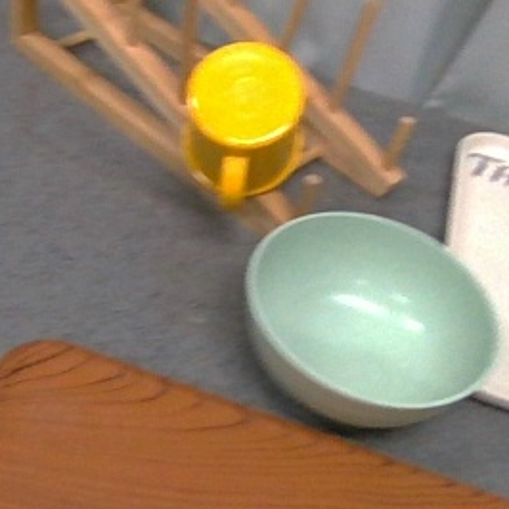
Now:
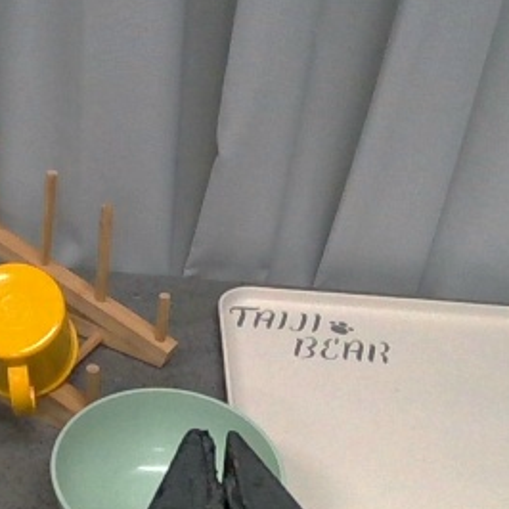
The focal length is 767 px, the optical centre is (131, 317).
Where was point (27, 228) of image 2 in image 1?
[270, 13]
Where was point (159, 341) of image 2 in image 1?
[385, 170]
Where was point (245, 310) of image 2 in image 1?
[488, 160]
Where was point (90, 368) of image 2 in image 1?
[310, 179]
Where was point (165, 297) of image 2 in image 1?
[408, 122]
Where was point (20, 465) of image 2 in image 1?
[210, 262]
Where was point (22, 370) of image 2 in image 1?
[241, 162]
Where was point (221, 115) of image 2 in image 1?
out of view
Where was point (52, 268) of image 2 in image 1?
[287, 64]
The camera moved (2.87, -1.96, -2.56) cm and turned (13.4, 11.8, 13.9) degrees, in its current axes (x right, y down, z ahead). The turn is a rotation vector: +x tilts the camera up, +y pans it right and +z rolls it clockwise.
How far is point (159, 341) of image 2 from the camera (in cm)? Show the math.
Match in image 1: (385, 170)
Lens distortion: small
Corrected for the turn = (385, 170) rotated by (-13.4, -11.8, -13.9) degrees = (197, 318)
Parallax in x = 197 − 159 = 38 px
Pixels from centre = 197 − 131 = 66 px
Depth = (focal length × move right − pixels from centre × move ahead) ÷ parallax = (767 × 2.87 − 66 × (-2.56)) ÷ 38 = (2201.29 − (-168.96)) ÷ 38 = 2370.25 ÷ 38 = 62.4 cm
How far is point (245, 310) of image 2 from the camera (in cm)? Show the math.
Match in image 1: (488, 160)
Lens distortion: small
Corrected for the turn = (488, 160) rotated by (-13.4, -11.8, -13.9) degrees = (282, 289)
Parallax in x = 282 − 245 = 37 px
Pixels from centre = 282 − 131 = 151 px
Depth = (focal length × move right − pixels from centre × move ahead) ÷ parallax = (767 × 2.87 − 151 × (-2.56)) ÷ 37 = (2201.29 − (-386.56)) ÷ 37 = 2587.85 ÷ 37 = 69.9 cm
